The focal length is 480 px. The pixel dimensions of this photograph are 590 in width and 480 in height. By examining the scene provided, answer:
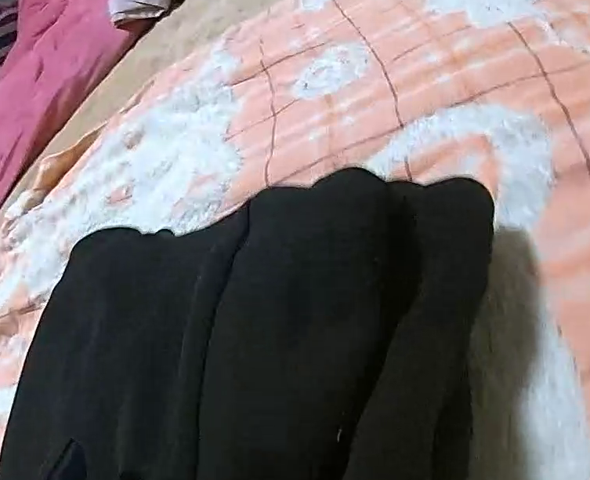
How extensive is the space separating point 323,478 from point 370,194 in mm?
83

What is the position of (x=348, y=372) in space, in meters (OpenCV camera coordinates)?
(0.014, 0.033, 0.117)

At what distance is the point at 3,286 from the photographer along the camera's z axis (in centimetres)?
46.5

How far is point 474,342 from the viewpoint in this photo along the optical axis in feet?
0.488

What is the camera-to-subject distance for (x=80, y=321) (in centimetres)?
20.4

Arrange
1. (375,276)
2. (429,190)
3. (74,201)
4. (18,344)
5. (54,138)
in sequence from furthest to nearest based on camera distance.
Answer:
1. (54,138)
2. (74,201)
3. (18,344)
4. (429,190)
5. (375,276)

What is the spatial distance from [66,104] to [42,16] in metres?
0.935

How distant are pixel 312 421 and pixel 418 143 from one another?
153 mm

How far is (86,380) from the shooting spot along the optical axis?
172mm

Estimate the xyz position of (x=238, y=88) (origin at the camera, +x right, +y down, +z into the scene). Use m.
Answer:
(-0.042, -0.125, 0.378)

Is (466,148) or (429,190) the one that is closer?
(429,190)

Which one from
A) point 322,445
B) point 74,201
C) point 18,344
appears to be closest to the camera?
point 322,445

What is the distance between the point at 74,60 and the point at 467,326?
0.918 m

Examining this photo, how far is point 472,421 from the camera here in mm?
132

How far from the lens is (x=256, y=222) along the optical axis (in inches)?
6.10

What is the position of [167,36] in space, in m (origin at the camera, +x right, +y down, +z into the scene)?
(-0.187, -0.330, 0.700)

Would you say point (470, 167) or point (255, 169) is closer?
point (470, 167)

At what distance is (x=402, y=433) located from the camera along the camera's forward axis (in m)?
0.105

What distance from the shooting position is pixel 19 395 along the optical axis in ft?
0.648

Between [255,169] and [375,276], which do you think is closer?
[375,276]

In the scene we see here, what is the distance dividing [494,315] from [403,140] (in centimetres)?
10.8

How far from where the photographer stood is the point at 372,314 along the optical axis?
0.415ft

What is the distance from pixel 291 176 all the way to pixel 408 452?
0.602 feet
